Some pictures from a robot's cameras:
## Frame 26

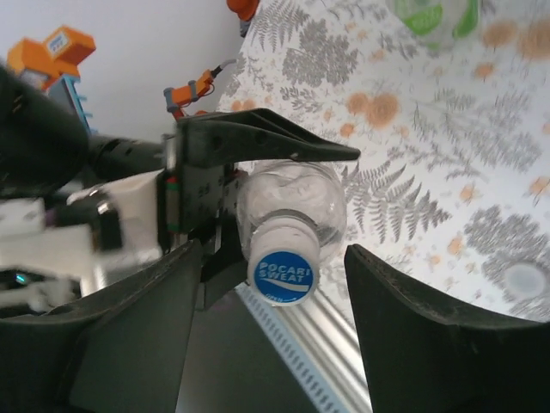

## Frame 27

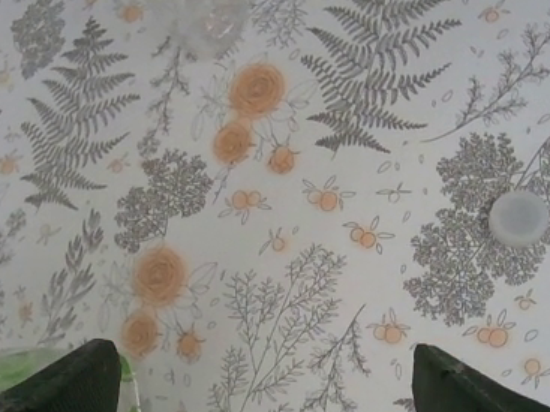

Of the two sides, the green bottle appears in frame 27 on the left.
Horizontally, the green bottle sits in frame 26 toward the right.
